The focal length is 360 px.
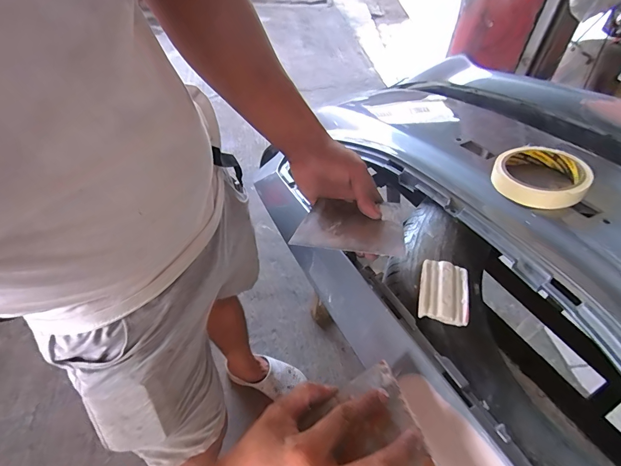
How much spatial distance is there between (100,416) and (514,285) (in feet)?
1.987

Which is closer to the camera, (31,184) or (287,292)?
(31,184)

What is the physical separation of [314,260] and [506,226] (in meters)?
0.233

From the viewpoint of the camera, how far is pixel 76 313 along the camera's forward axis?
388 mm

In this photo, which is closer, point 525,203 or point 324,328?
point 525,203

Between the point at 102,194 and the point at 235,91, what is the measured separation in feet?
0.621

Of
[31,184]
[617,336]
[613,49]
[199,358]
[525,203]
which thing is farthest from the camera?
[613,49]

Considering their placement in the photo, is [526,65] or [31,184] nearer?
[31,184]

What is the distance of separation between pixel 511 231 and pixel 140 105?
1.246ft

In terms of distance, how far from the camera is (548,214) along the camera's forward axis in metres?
0.391

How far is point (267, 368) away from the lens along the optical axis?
3.681 feet

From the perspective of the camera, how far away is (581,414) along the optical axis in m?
0.487

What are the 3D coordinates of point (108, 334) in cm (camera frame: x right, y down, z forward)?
(-22.7, 11.5, 40.6)

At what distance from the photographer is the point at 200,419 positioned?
53.0cm

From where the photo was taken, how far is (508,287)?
0.576 m

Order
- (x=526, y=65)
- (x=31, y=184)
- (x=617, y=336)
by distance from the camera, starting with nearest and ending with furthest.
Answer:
(x=31, y=184), (x=617, y=336), (x=526, y=65)

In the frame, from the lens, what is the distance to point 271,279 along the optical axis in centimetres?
140.9

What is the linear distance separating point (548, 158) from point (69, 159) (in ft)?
1.609

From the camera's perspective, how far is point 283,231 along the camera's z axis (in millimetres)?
1440

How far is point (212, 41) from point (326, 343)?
1068 millimetres

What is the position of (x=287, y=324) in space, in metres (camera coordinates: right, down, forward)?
(-0.084, 0.333, 1.309)

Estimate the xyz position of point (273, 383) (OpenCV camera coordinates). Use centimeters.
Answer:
(-11.4, 46.2, 110.7)

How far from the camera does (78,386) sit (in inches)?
16.26
